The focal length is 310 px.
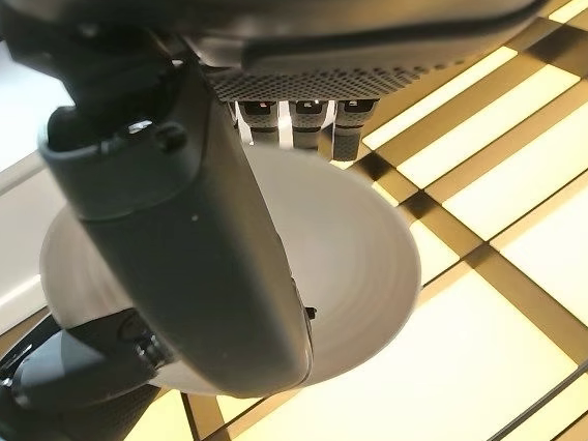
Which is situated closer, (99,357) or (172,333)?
(172,333)

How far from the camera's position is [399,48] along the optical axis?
0.05m

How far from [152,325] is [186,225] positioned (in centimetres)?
2.6

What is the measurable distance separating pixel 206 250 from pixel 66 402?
16.3cm

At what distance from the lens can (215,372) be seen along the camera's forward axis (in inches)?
2.94

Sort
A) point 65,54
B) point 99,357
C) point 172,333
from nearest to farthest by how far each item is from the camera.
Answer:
1. point 65,54
2. point 172,333
3. point 99,357

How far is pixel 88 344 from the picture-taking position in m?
0.16

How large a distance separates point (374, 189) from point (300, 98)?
6.3cm

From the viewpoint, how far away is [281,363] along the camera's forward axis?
7.8cm

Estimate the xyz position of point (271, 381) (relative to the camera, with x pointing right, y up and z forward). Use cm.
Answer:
(-0.6, -4.2, 8.0)

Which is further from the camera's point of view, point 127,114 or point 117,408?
point 117,408

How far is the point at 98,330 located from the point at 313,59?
17.5 centimetres

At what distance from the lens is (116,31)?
46mm

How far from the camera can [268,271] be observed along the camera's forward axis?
69 mm

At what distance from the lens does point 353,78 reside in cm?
6.5

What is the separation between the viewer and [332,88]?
72 millimetres

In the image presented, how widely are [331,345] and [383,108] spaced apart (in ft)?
2.63

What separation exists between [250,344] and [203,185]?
1.57 inches

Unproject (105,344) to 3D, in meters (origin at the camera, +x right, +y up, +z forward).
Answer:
(-0.098, -0.064, 0.157)

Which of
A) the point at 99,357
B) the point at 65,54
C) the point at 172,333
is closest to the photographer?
the point at 65,54

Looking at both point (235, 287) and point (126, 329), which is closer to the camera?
point (235, 287)

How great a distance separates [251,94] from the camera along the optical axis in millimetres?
76

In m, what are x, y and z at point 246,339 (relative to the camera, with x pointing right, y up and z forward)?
(-0.011, -0.027, 0.071)
